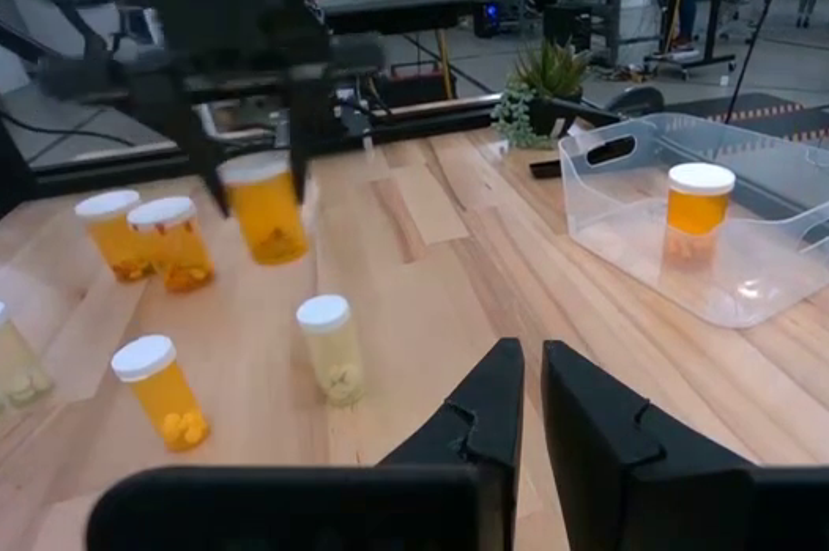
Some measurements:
**From the camera's view, can you rule out the white cap at (147, 355) being to the left of the small pale bottle at (325, 312)?**
No.

**Sweeping the small pale bottle at (325, 312) closer to the white cap at (147, 355): fingers go on which side of the small pale bottle at (325, 312), left or right, in the camera view?**
Right.

